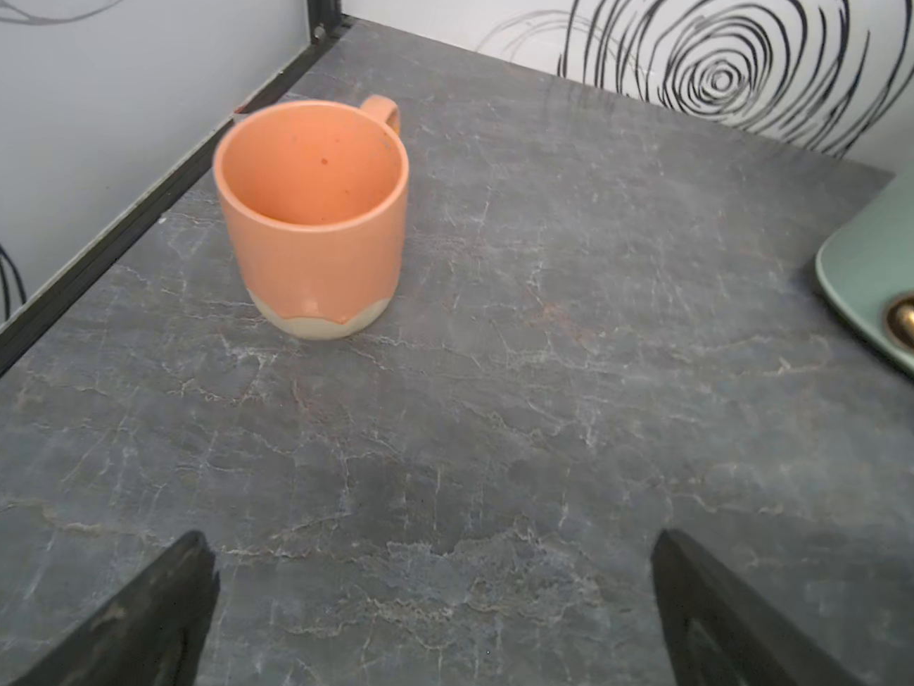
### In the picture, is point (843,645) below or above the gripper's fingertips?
below

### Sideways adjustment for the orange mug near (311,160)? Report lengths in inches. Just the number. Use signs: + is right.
-2.6

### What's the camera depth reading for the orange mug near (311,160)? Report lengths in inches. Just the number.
10.4

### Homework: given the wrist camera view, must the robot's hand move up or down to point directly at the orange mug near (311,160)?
up

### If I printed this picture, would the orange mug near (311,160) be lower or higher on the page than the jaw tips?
higher

